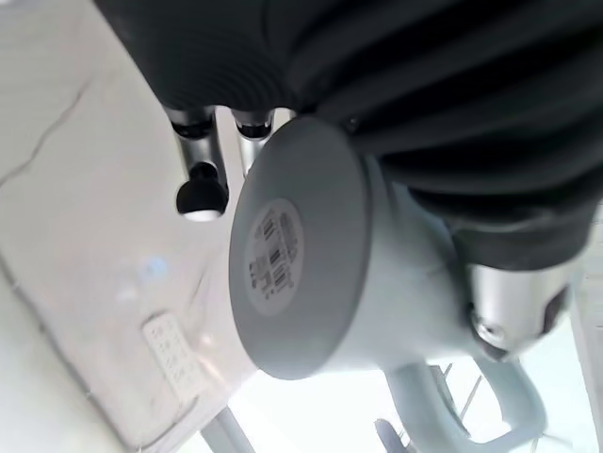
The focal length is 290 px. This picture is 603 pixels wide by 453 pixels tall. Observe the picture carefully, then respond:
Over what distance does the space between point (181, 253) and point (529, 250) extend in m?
0.718

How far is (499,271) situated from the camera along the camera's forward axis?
66 millimetres

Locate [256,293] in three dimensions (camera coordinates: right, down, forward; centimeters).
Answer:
(-1.6, 1.5, 9.3)

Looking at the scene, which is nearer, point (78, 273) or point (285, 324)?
point (285, 324)

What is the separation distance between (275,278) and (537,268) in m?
0.063

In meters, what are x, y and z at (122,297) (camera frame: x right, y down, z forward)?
(-0.386, 0.111, 0.618)

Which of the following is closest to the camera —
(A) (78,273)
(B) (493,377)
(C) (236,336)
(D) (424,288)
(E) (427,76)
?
(E) (427,76)

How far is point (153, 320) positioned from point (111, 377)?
126 mm

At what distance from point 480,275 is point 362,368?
38 mm

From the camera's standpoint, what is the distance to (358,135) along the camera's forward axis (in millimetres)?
63

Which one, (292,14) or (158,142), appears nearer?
(292,14)

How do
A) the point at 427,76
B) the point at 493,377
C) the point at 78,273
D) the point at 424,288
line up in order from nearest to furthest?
the point at 427,76 < the point at 424,288 < the point at 493,377 < the point at 78,273

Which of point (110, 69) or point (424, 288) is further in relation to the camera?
point (110, 69)

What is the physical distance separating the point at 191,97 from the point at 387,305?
0.078 m

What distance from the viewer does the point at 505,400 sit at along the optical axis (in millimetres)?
99

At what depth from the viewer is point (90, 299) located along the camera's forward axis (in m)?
0.588

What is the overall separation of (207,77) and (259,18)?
25 millimetres

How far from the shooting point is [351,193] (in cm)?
6.7

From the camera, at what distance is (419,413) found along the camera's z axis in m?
0.087

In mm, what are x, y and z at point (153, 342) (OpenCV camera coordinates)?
(-334, 211, 643)

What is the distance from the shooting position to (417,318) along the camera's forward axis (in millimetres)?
75

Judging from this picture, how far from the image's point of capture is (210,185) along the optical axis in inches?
5.24

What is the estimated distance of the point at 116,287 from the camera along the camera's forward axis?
2.013ft
